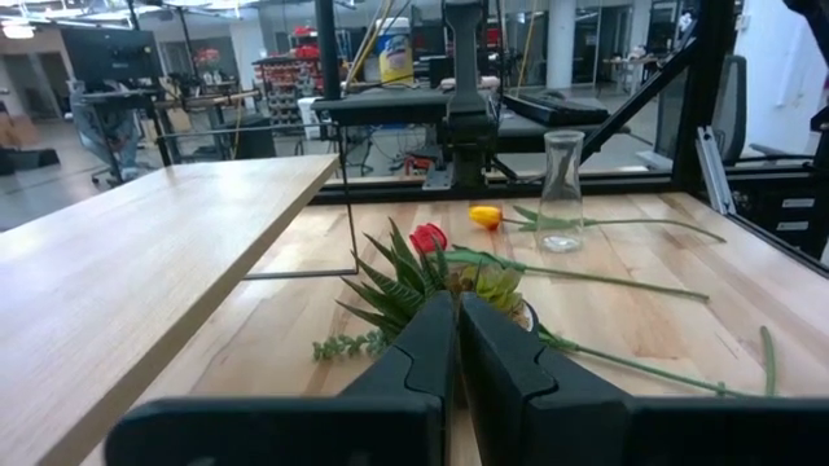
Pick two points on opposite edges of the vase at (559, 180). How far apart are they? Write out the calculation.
Actual size ≈ 15.5 cm
Edges: (558, 251), (560, 131)
Size in pixels = √((560 − 558)² + (251 − 131)²) = 120 px
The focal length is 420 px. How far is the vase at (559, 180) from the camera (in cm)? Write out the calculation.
Distance from the camera = focal length × actual size / size in pixels = 420 × 15.5 / 120 = 54.2 cm
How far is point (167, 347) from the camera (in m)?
0.173
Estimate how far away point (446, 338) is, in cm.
7.7
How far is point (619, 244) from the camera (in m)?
0.567
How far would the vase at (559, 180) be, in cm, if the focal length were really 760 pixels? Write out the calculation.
Distance from the camera = focal length × actual size / size in pixels = 760 × 15.5 / 120 = 98.2 cm
